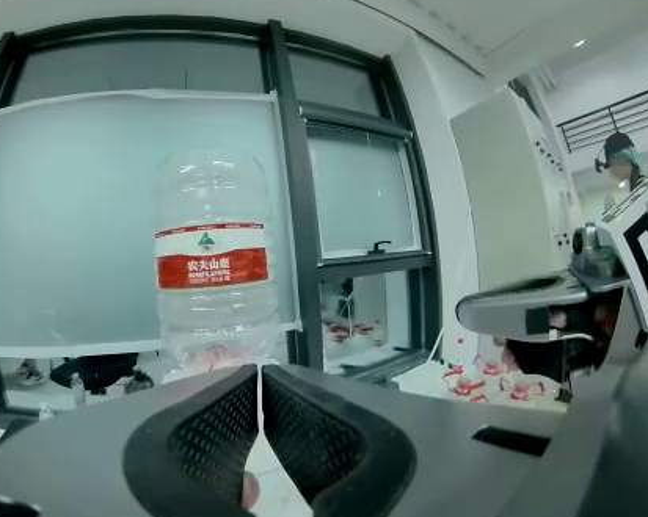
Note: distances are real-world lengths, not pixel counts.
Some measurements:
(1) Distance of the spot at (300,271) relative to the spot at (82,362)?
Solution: In the real scene, the spot at (82,362) and the spot at (300,271) are separated by 117.5 cm, point to point.
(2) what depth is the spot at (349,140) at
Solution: The distance from the camera to the spot at (349,140) comes out to 132.3 cm.
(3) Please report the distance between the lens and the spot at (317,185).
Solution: From the lens, the spot at (317,185) is about 116.8 cm away.
